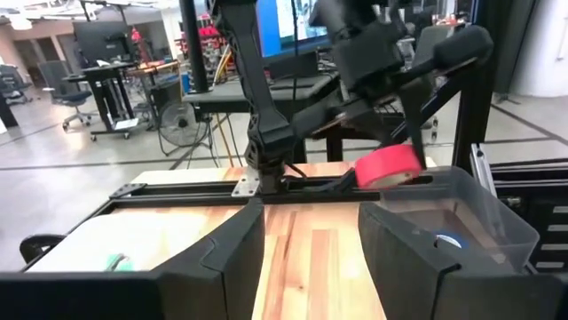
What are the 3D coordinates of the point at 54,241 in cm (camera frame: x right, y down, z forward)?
(-42.4, 14.4, 51.9)

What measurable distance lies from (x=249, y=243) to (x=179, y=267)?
24 millimetres

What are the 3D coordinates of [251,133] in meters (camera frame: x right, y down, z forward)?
(-0.065, -0.054, 0.541)

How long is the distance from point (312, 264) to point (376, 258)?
371 millimetres

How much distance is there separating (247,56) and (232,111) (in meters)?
0.417

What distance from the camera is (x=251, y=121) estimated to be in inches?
21.39

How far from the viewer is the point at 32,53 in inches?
175.18

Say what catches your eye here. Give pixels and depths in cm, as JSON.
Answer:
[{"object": "red roll", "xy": [390, 166], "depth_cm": 28.3}]

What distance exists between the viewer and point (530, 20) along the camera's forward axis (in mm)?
3181

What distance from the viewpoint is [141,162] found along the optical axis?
3041mm

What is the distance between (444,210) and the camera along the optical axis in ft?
1.718

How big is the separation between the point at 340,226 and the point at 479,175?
243 millimetres

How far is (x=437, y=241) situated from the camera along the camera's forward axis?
0.072 meters

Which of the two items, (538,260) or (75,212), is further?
(75,212)

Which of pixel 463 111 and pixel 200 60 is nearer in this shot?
pixel 463 111

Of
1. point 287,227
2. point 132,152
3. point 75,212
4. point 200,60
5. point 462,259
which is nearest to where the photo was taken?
point 462,259

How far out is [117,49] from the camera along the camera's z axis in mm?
3508

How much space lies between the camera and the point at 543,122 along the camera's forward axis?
289.9cm
